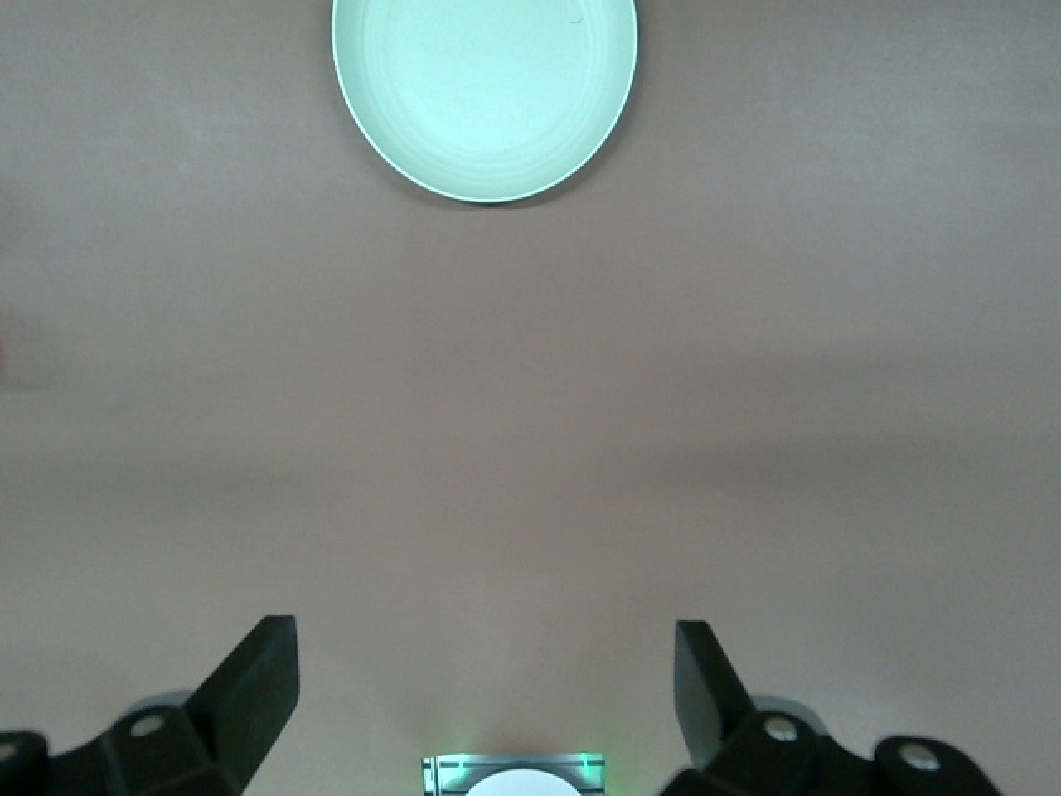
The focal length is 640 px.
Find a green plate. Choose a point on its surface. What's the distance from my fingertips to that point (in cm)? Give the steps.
Where the fingertips would meet: at (492, 634), depth ~ 16.4 cm
Green plate: at (488, 98), depth ~ 50.2 cm
Forward = object depth - fingertip depth = 50.2 - 16.4 = 33.8 cm
Right of the fingertips ~ -2.6 cm
Down from the fingertips ~ -29.7 cm
Distance = sqrt(forward**2 + right**2 + down**2) = sqrt(33.8**2 + (-2.6)**2 + (-29.7)**2) = 45.1 cm
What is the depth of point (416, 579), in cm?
61.8
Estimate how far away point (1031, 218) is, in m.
0.53
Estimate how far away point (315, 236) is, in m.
0.53
